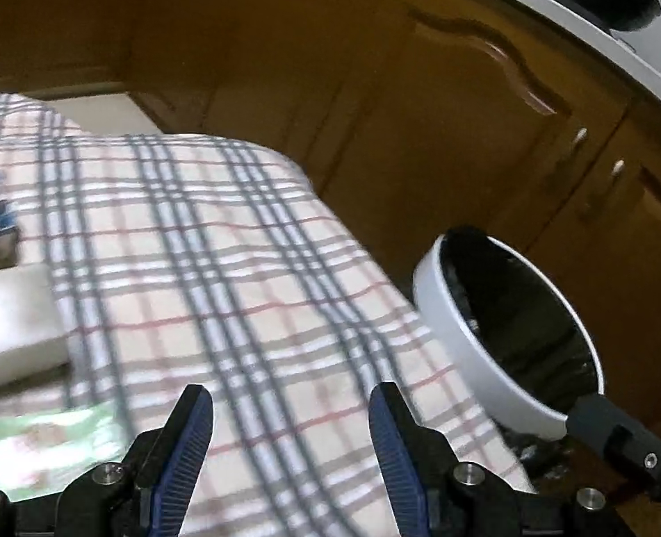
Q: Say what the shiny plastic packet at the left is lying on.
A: The checked cloth
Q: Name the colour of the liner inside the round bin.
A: The liner inside the bin is black.
Q: What is the distance between the camera and the white-rimmed bin at (474, 356)?
A: approx. 26.2 cm
Q: What's the z-distance of the plaid cloth at (237, 260) from the camera?
A: approx. 27.5 cm
Q: Compared with the green packet at (7, 453), is pixel (4, 13) farther from the camera? Answer yes or no.
A: yes
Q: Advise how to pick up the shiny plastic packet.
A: Pinch it gently so the thin wrapper doesn't tear or get crushed.
Q: Please compute the straight-line distance between the white-rimmed bin at (474, 356) and the plaid cloth at (237, 260).
A: approx. 16.6 cm
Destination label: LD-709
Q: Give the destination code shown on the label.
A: LD-709
